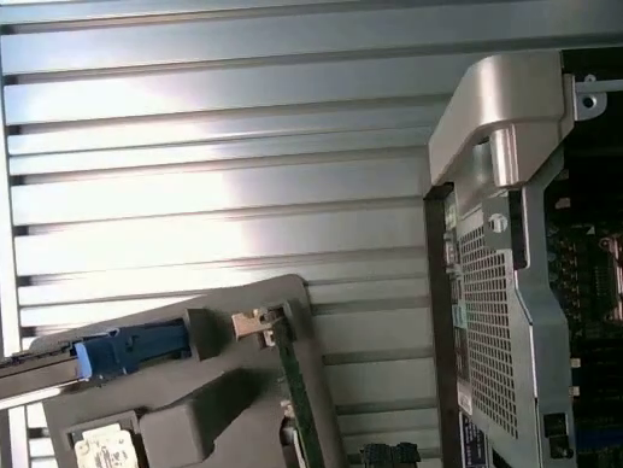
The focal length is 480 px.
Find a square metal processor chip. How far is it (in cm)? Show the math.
Position in the image: (106, 455)
Opposite edges: (78, 467), (135, 453)
Size in pixels = sqrt((135 - 78)^2 + (467 - 453)^2) = 59 px
Real size: about 4.4 cm
Distance from the camera = focal length * real size / size in pixels = 480 * 4.4 / 59 = 35.8 cm
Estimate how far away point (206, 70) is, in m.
0.371
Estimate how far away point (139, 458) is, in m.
0.350
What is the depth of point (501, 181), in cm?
21.6
